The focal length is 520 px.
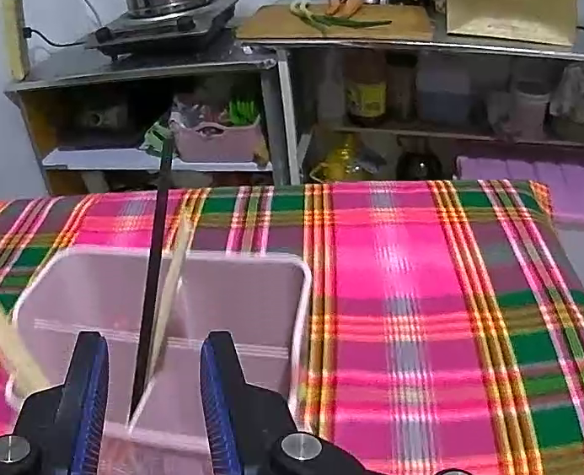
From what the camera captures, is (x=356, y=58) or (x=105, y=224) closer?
(x=105, y=224)

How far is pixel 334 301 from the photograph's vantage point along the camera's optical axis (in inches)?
17.24

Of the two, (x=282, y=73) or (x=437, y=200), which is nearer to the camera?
(x=437, y=200)

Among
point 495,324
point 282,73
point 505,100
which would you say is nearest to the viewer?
point 495,324

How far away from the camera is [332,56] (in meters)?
1.375

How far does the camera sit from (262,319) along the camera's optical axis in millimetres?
282

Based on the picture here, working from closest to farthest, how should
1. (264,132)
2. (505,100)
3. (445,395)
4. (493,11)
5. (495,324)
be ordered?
(445,395) → (495,324) → (493,11) → (264,132) → (505,100)

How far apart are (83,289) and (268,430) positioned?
0.232 m

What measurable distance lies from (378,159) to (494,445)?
1331mm

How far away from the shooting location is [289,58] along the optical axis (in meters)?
1.121

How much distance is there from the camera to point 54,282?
27.2 cm

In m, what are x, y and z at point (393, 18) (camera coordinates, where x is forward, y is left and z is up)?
(1.134, -0.264, 0.501)

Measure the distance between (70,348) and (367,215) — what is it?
1.163 feet

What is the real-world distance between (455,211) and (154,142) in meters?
0.950

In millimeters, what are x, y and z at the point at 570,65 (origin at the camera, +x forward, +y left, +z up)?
(1191, -777, 429)

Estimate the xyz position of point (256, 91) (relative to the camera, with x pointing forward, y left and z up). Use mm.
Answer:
(1212, 76, 348)

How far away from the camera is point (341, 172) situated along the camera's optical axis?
150.1 cm

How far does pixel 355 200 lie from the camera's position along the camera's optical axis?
0.567 meters

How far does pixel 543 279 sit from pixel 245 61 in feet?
2.739

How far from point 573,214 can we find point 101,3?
1.545m

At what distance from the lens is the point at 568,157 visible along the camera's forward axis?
137.5 cm

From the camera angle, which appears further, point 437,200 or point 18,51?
point 18,51

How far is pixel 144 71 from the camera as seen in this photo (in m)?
1.116
